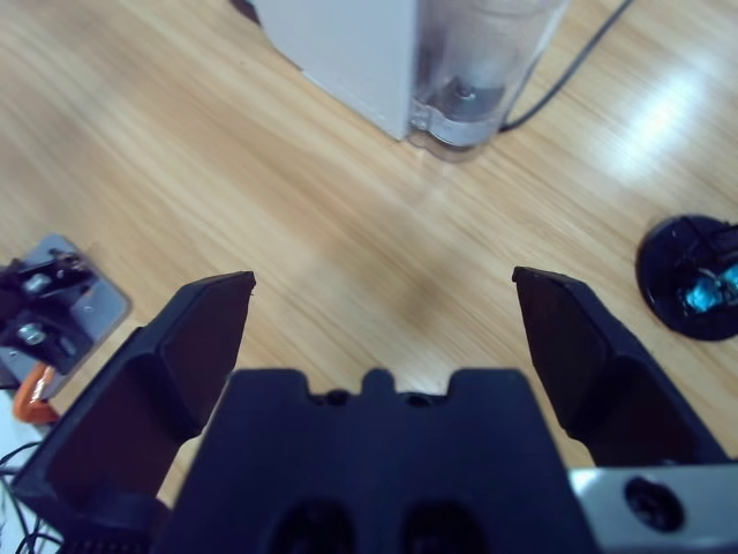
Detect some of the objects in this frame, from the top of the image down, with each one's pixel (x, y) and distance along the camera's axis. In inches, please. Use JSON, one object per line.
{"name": "white coffee machine", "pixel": [450, 73], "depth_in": 9.1}
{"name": "black cable", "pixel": [507, 126], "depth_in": 12.6}
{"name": "black round base", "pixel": [660, 283], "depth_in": 11.3}

